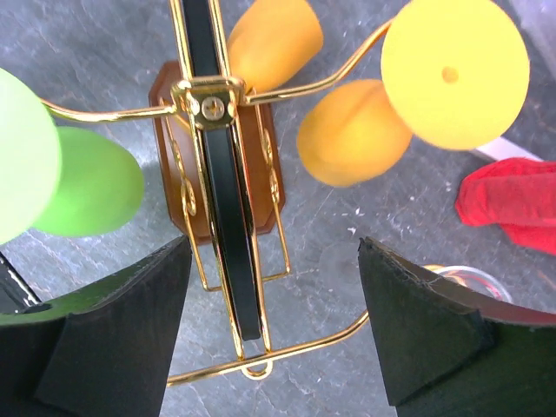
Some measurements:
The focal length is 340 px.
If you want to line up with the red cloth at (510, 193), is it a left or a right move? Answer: Measured against the claw, the red cloth at (510, 193) lies right.
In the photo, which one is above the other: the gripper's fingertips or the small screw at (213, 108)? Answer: In the photo, the small screw at (213, 108) is above the gripper's fingertips.
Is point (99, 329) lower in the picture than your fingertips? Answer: Yes.
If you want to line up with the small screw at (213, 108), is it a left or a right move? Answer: Measured against the claw, the small screw at (213, 108) lies left.
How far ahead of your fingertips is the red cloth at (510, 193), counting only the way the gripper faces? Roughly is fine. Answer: Counting only the direction the gripper points, the red cloth at (510, 193) is ahead of the jaw tips by 0.15 m.
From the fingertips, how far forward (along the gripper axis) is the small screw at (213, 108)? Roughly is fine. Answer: The gripper's remaining advance to be level with the small screw at (213, 108) is 0.02 m.
